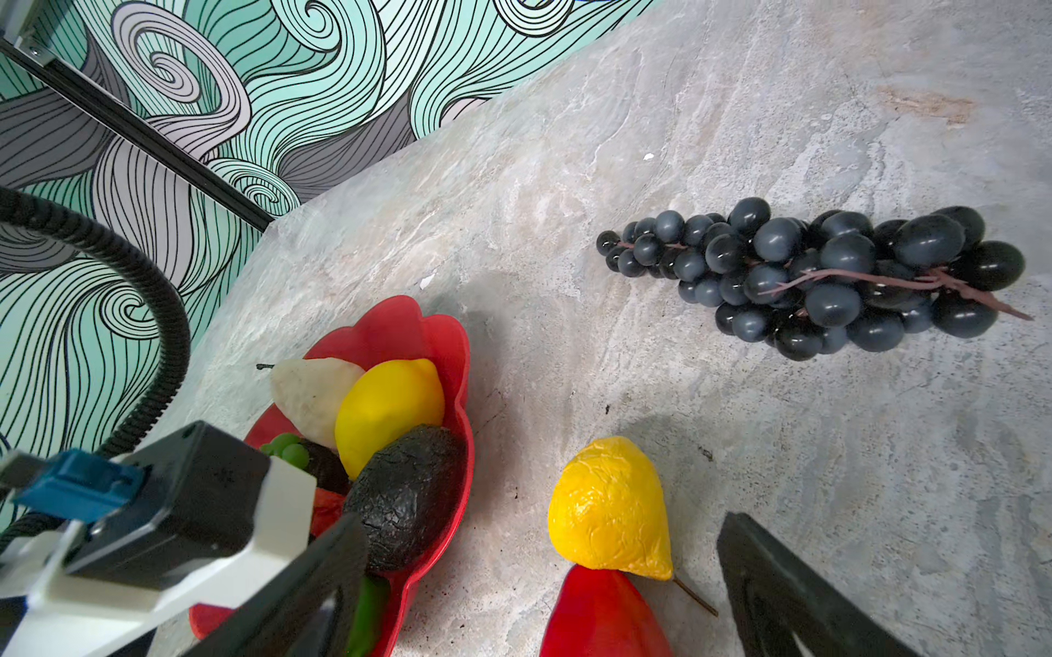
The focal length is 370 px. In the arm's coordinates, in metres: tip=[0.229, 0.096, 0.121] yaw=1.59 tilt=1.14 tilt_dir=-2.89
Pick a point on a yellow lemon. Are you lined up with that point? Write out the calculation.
Yellow lemon: at (608, 518)
Going straight down, the gripper lands at: (625, 560)
Offset right in the image ≈ -0.003 m
Offset up in the image ≈ 0.013 m
Image right, in the arm's axes = (cos(yaw), sin(yaw)) = (cos(1.59), sin(1.59)) = (-0.019, 1.000)
Image up, in the arm's axes = (-sin(yaw), cos(yaw)) = (-1.000, -0.019)
Move = offset right · image right + offset up · image up = -0.003 · (-0.019, 1.000) + 0.013 · (-1.000, -0.019) = (-0.013, -0.003) m
New position = tip + move = (0.229, 0.096) + (-0.013, -0.003) = (0.216, 0.093) m
Length of the move = √((-0.013)² + (-0.003)²) = 0.013 m
Lined up (within 0.02 m)? 0.013 < 0.02, so yes
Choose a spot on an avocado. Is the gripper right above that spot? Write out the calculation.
Avocado: at (403, 498)
Going straight down, the gripper lands at: (625, 560)
Offset right in the image ≈ -0.115 m
Offset up in the image ≈ 0.030 m
Image right, in the arm's axes = (cos(yaw), sin(yaw)) = (cos(1.59), sin(1.59)) = (-0.019, 1.000)
Image up, in the arm's axes = (-sin(yaw), cos(yaw)) = (-1.000, -0.019)
Move = offset right · image right + offset up · image up = -0.115 · (-0.019, 1.000) + 0.030 · (-1.000, -0.019) = (-0.028, -0.116) m
New position = tip + move = (0.229, 0.096) + (-0.028, -0.116) = (0.201, -0.020) m
Length of the move = √((-0.028)² + (-0.116)²) = 0.119 m
Lined up (within 0.02 m)? 0.119 ≥ 0.02, so no
